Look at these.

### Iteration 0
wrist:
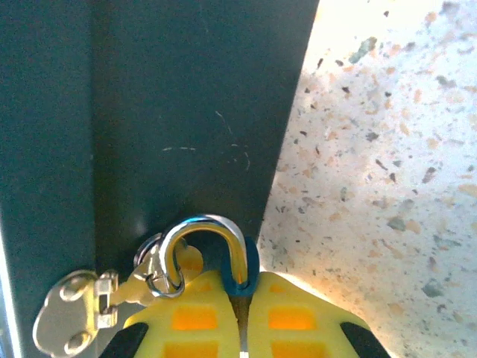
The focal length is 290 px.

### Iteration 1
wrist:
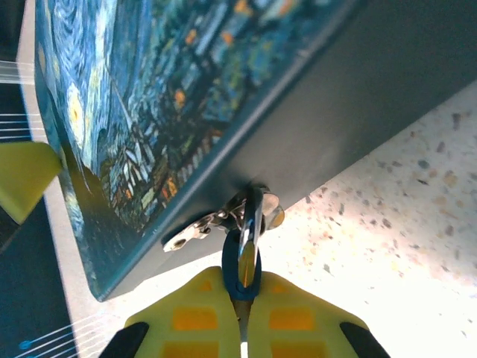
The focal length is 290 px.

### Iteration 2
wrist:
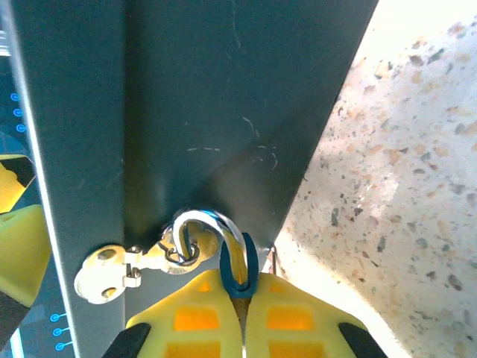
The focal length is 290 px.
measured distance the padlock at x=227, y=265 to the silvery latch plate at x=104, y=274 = 35 millimetres.
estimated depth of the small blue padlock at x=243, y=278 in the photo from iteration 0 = 80 millimetres.
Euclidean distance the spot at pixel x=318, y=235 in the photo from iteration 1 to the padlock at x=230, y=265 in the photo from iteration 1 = 61 millimetres.
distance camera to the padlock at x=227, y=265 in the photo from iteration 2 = 87 millimetres.
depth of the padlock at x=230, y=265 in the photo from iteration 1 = 80 millimetres.
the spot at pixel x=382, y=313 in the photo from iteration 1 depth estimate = 112 millimetres.
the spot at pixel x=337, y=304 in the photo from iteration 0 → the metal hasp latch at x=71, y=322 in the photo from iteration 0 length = 72 millimetres.
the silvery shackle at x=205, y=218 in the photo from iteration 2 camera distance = 84 millimetres.
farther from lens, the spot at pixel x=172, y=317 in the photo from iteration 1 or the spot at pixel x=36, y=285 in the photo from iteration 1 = The spot at pixel x=36, y=285 in the photo from iteration 1.
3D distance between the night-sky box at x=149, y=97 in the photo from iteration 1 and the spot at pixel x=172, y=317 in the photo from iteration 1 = 50 millimetres.
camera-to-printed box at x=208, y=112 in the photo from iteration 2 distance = 73 millimetres.
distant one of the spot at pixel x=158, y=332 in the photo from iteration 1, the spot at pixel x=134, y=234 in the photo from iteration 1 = The spot at pixel x=134, y=234 in the photo from iteration 1.
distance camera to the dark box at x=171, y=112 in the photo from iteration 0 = 63 millimetres.
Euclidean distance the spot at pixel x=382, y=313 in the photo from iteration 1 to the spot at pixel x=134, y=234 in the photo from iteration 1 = 97 millimetres.
